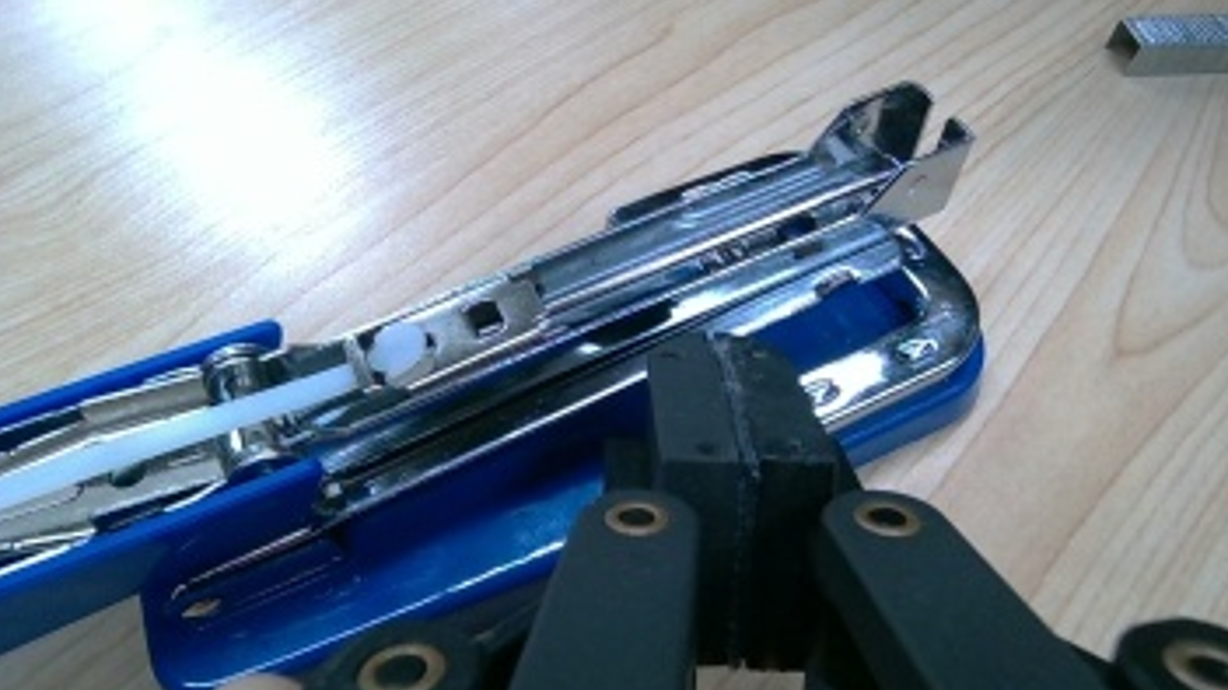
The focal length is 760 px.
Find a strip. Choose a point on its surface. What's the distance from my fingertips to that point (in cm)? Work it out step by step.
Where the fingertips would meet: pixel (704, 402), depth ≈ 11.2 cm
Strip: pixel (1198, 43), depth ≈ 17.8 cm
Forward = object depth − fingertip depth = 17.8 − 11.2 = 6.6 cm
Right of the fingertips ≈ 12.3 cm
Down from the fingertips ≈ -8.4 cm
Straight-line distance = √(forward² + right² + down²) = √(6.6² + 12.3² + (-8.4)²) = 16.3 cm
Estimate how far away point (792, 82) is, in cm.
18.2
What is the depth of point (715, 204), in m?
0.111
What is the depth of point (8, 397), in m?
0.131
